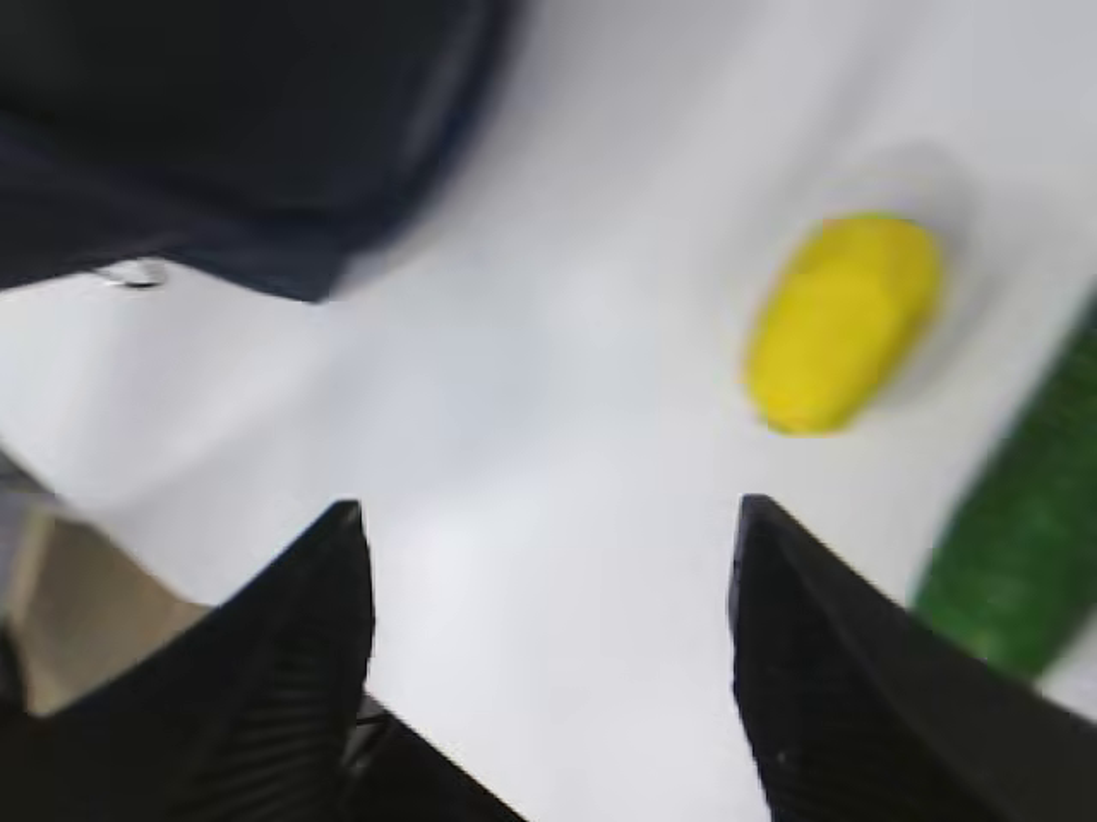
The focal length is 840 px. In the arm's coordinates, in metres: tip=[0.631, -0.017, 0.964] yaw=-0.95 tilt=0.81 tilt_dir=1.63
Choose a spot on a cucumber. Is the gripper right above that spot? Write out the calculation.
Cucumber: pixel (1025, 547)
Spot straight below the gripper: (931, 444)
Gap right in the picture ≈ 0.033 m
Gap up in the picture ≈ -0.020 m
Picture right, in the arm's axes = (cos(yaw), sin(yaw)) = (cos(-0.95), sin(-0.95)) = (0.582, -0.813)
Picture up, in the arm's axes = (-sin(yaw), cos(yaw)) = (0.813, 0.582)
Move = gap right * picture right + gap up * picture up = 0.033 * (0.582, -0.813) + (-0.020) * (0.813, 0.582) = (0.003, -0.038) m
Goal = tip + move = (0.631, -0.017) + (0.003, -0.038) = (0.634, -0.055) m
Distance to move = sqrt(0.003^2 + (-0.038)^2) = 0.038 m
Lined up (within 0.02 m)? 0.038 >= 0.02, so no
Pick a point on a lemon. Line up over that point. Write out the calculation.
Lemon: pixel (842, 321)
Spot straight below the gripper: (931, 444)
Gap right in the picture ≈ -0.009 m
Gap up in the picture ≈ 0.037 m
Picture right, in the arm's axes = (cos(yaw), sin(yaw)) = (cos(-0.95), sin(-0.95)) = (0.582, -0.813)
Picture up, in the arm's axes = (-sin(yaw), cos(yaw)) = (0.813, 0.582)
Move = gap right * picture right + gap up * picture up = -0.009 * (0.582, -0.813) + 0.037 * (0.813, 0.582) = (0.025, 0.029) m
Goal = tip + move = (0.631, -0.017) + (0.025, 0.029) = (0.656, 0.012) m
Distance to move = sqrt(0.025^2 + 0.029^2) = 0.038 m
Lined up already (within 0.02 m)? 0.038 >= 0.02, so no
